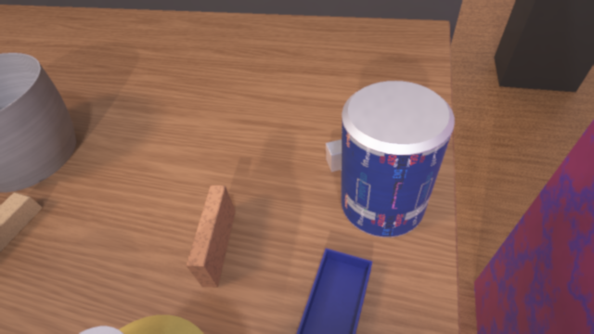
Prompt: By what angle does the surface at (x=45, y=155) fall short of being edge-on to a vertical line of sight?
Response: 14 degrees

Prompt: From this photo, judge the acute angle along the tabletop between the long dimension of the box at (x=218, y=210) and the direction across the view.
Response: 86 degrees

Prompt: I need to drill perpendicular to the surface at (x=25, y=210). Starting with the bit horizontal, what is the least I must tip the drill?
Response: 1 degree

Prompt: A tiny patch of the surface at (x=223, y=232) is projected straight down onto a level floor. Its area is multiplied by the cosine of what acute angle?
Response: 90 degrees

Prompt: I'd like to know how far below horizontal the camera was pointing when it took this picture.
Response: 49 degrees

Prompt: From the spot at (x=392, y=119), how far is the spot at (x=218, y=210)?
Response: 151 mm

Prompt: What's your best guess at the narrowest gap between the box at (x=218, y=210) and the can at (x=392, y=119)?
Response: 98 mm

